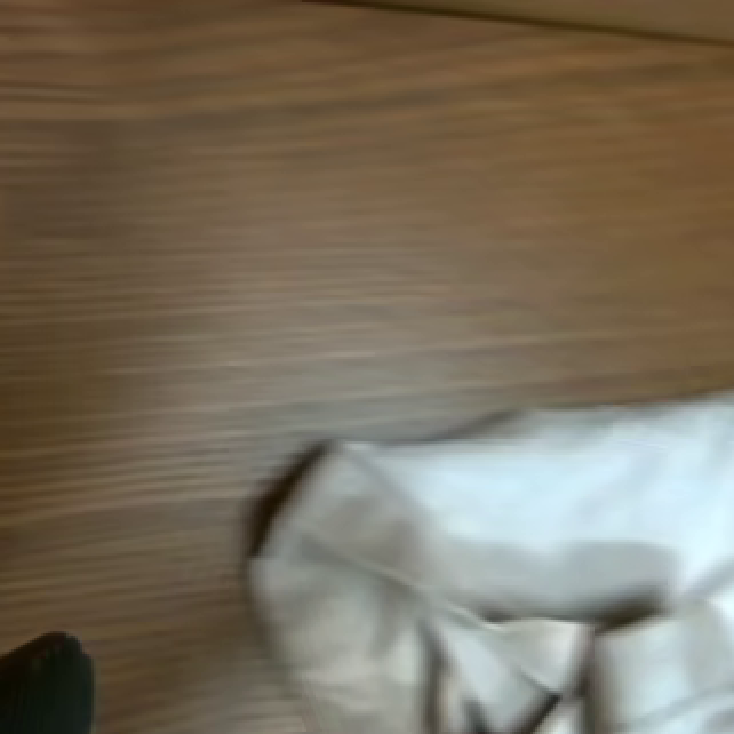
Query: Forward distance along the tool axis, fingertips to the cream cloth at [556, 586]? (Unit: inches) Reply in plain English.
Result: Ignoring sideways offset, the cream cloth at [556, 586] is ahead of the fingertips along the tool axis by 5.6 in.
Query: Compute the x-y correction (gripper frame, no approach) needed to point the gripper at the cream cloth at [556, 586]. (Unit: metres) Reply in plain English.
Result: The alignment correction needed for the cream cloth at [556, 586] in the gripper's frame is 0.039 m right and 0.102 m down.
